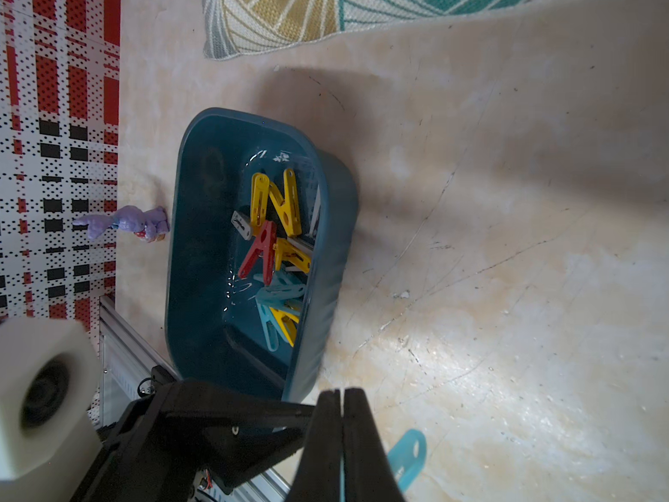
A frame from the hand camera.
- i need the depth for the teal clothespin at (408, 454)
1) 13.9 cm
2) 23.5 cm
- 2) 23.5 cm
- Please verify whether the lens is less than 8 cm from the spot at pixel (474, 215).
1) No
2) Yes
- 1) No
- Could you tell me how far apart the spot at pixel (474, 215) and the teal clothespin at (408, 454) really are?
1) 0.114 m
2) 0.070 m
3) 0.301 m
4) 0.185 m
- 4) 0.185 m
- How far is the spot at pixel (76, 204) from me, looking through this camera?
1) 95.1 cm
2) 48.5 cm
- 2) 48.5 cm
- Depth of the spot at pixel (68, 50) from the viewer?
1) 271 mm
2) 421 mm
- 2) 421 mm
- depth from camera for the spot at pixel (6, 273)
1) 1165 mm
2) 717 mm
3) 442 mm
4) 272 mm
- 3) 442 mm
